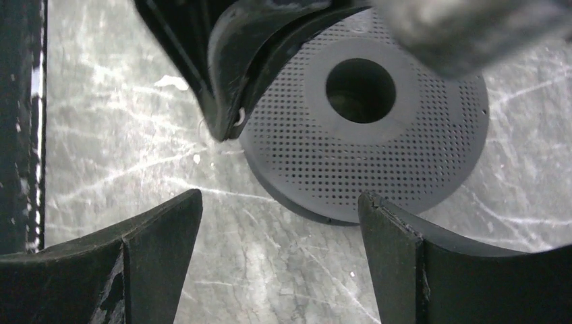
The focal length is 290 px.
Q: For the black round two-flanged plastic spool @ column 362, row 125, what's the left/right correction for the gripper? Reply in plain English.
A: I need to move sideways to line up with the black round two-flanged plastic spool @ column 362, row 125, and the move is 5.7 cm right.
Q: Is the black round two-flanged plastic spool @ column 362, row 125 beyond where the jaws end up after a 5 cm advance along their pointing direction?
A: yes
